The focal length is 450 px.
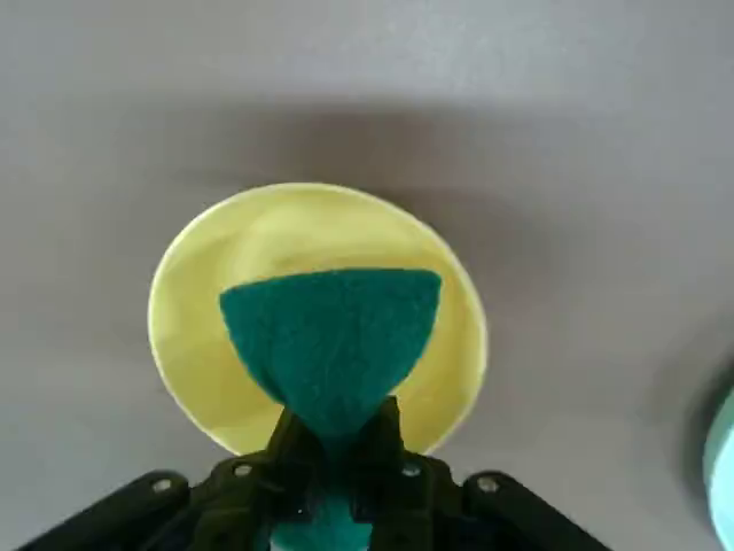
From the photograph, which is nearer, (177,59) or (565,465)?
(177,59)

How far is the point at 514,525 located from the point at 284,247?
0.440 ft

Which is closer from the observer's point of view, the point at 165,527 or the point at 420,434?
the point at 165,527

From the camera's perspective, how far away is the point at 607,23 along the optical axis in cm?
15.0

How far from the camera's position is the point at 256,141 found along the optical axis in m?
0.17

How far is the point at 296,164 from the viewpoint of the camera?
17.6 centimetres

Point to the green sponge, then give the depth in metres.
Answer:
(332,333), 0.124 metres

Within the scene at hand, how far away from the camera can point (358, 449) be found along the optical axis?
0.12 m

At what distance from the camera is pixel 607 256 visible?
181mm

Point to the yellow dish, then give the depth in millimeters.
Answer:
(194, 333), 180 millimeters

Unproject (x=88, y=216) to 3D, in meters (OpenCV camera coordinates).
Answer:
(-0.122, -0.028, 0.190)

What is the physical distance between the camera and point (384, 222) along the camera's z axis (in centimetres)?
17.7

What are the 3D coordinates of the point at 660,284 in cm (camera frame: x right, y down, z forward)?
(12.1, 0.2, 18.4)

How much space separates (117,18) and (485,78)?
0.445 ft

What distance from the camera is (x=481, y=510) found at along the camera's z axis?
9.4 centimetres

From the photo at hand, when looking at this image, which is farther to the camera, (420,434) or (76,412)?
(76,412)

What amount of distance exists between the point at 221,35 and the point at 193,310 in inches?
4.09

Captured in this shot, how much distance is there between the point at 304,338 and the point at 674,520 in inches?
9.26

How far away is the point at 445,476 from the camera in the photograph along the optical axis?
0.352 ft
